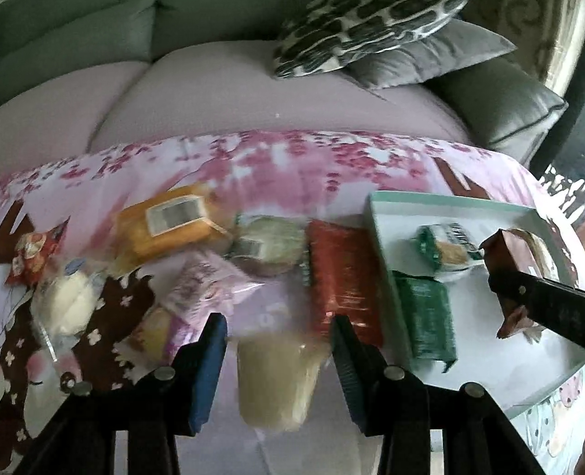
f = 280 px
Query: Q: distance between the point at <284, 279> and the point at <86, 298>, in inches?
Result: around 6.3in
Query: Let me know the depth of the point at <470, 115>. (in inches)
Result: around 18.4in
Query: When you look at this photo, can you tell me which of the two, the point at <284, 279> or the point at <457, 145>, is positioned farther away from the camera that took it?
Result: the point at <457, 145>
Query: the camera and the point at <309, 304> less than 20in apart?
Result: yes
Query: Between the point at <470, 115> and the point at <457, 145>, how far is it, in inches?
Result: around 5.9in
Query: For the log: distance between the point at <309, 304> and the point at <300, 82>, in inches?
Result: around 15.7in
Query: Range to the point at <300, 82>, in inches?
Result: around 17.6in
